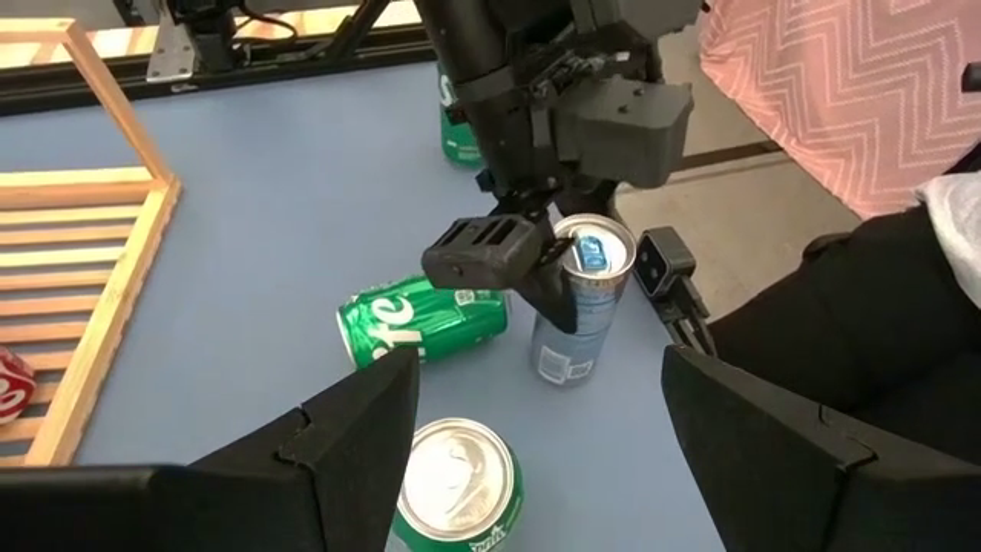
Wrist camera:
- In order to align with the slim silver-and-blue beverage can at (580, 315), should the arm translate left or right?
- Right
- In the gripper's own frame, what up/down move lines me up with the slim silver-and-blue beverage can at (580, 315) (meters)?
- Down: 0.072 m
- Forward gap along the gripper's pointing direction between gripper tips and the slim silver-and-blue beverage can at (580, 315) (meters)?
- 0.192 m
